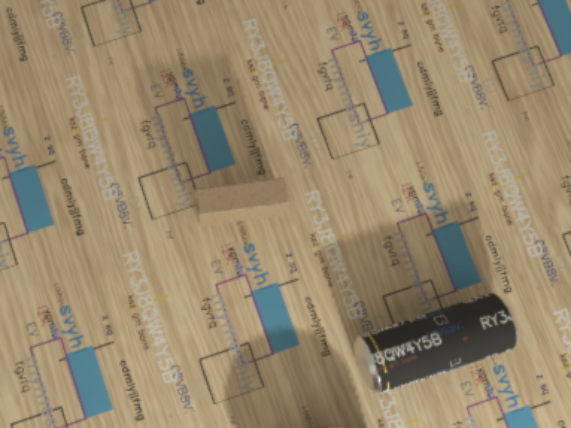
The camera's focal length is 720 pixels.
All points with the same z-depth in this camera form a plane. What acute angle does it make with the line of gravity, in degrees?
77
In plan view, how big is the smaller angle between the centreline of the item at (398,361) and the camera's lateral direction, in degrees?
19
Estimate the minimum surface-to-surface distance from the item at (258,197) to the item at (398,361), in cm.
13.0
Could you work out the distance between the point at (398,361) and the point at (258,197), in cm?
18.4
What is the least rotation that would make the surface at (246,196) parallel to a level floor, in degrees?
0
